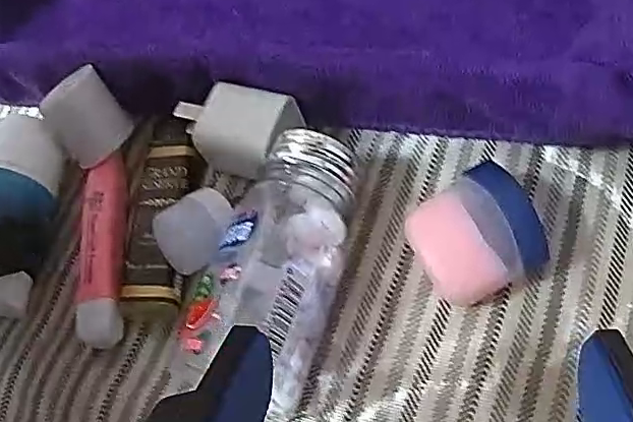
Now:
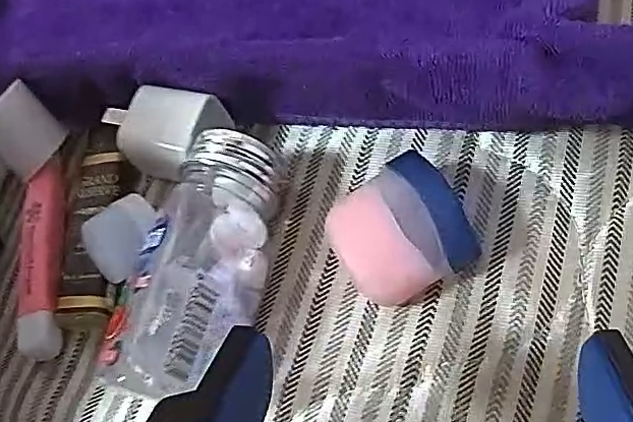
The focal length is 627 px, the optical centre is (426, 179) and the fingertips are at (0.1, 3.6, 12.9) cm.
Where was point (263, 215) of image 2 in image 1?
[342, 214]
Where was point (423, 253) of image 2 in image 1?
[501, 257]
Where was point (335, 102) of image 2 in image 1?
[410, 110]
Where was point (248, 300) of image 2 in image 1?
[325, 296]
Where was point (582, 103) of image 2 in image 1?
out of view
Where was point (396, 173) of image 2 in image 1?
[475, 181]
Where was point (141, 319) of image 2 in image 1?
[230, 309]
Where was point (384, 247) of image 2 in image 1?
[463, 250]
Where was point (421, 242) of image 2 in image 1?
[498, 247]
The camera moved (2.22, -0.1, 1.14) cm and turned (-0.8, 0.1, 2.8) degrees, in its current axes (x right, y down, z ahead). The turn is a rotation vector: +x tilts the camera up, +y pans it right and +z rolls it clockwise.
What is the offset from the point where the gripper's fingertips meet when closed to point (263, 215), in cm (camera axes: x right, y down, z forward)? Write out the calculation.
Match in image 1: (342, 214)
Lens distortion: small
Without the rotation = (342, 214) rotated by (0.8, -0.1, -2.8) degrees = (343, 209)
Shift in x = 343 - 263 = 80 px
Pixels from centre = 343 - 426 = -83 px
Depth = (focal length × move right - pixels from centre × move ahead) / shift = (627 × 2.22 - (-83) × 1.14) / 80 = (1391.94 - (-94.62)) / 80 = 1486.56 / 80 = 18.6 cm
Right of the camera = (x - centre x) × depth / focal length = (263 - 426) × 18.6 / 627 = -4.8 cm
Down from the camera = (y - centre y) × depth / focal length = (215 - 179) × 18.6 / 627 = 1.1 cm
Offset = (right, down, depth) - fingertips = (-4.8, 1.1, 18.6) - (0.1, 3.6, 12.9) = (-4.9, -2.5, 5.7) cm
Is that point where the fingertips would close? no
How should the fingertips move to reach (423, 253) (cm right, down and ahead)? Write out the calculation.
Match in image 1: (501, 257)
Lens distortion: small
Without the rotation = (501, 257) rotated by (0.8, -0.1, -2.8) degrees = (503, 244)
Shift in x = 503 - 423 = 80 px
Pixels from centre = 503 - 426 = 77 px
Depth = (focal length × move right - pixels from centre × move ahead) / shift = (627 × 2.22 - 77 × 1.14) / 80 = (1391.94 - 87.78) / 80 = 1304.16 / 80 = 16.3 cm
Right of the camera = (x - centre x) × depth / focal length = (423 - 426) × 16.3 / 627 = -0.1 cm
Down from the camera = (y - centre y) × depth / focal length = (253 - 179) × 16.3 / 627 = 1.9 cm
Offset = (right, down, depth) - fingertips = (-0.1, 1.9, 16.3) - (0.1, 3.6, 12.9) = (-0.2, -1.7, 3.4) cm
Is that point where the fingertips would close? no
